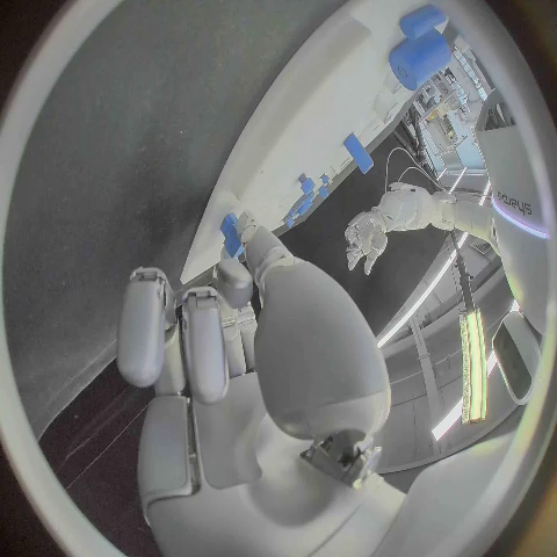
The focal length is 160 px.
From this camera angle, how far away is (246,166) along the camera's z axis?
7.9 centimetres

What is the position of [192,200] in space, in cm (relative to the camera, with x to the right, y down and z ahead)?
(-5.0, -3.9, 8.5)

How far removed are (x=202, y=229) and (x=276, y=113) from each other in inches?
3.23

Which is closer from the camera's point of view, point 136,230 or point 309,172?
point 136,230

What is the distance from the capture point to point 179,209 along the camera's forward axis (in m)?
0.082

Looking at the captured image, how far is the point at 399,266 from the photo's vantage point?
3.566 feet

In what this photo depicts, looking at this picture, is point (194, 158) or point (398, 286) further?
point (398, 286)

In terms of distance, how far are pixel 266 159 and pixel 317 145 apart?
0.057 metres

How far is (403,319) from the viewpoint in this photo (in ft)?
6.139

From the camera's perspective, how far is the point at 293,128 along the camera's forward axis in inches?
2.54

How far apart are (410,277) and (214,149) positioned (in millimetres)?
1640

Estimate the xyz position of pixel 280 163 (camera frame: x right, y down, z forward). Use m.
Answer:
(0.005, -0.057, 0.087)

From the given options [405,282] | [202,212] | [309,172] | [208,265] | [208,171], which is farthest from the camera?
[405,282]

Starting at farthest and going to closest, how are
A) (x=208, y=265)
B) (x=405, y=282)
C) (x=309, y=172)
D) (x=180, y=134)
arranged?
(x=405, y=282), (x=208, y=265), (x=309, y=172), (x=180, y=134)

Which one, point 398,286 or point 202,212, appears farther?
point 398,286

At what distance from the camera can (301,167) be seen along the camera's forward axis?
0.119m

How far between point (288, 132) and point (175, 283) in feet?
0.532

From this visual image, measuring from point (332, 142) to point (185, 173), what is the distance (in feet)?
0.409

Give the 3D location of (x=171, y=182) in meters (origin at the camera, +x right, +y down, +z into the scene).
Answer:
(-0.050, -0.038, 0.062)

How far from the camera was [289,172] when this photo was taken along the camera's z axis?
0.363ft

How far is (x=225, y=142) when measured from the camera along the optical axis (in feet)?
0.225

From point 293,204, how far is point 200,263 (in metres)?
0.195

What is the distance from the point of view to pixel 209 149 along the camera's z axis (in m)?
0.064
